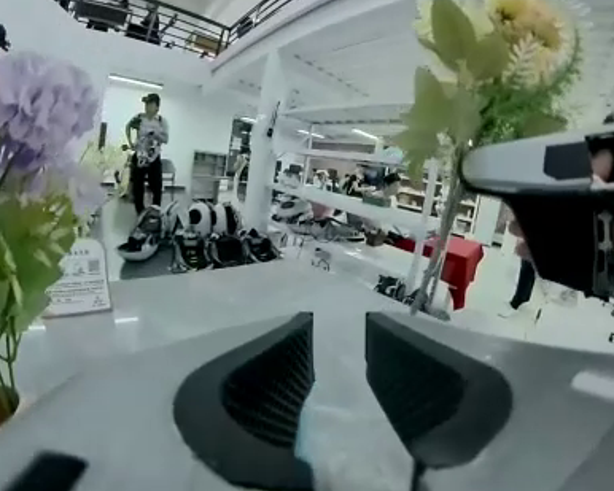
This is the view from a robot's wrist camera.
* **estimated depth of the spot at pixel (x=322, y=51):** 2.50 meters.
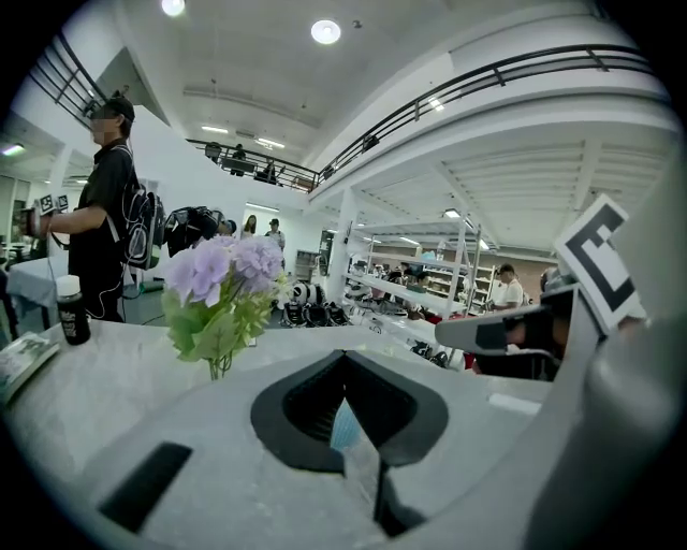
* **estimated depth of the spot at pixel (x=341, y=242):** 2.97 meters.
